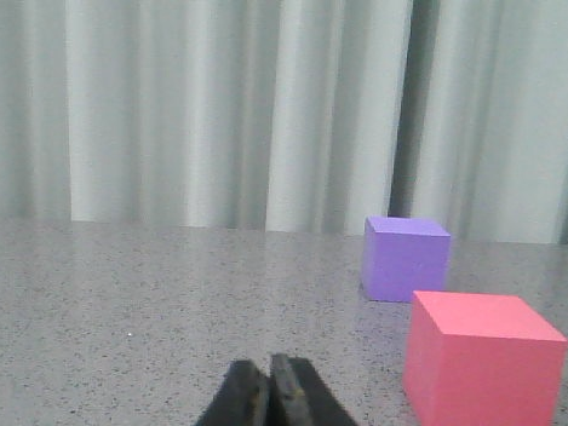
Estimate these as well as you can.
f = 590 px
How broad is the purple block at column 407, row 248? ~0.068m
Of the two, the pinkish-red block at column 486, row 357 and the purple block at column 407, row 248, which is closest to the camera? the pinkish-red block
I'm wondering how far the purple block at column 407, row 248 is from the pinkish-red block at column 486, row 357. ~0.205m
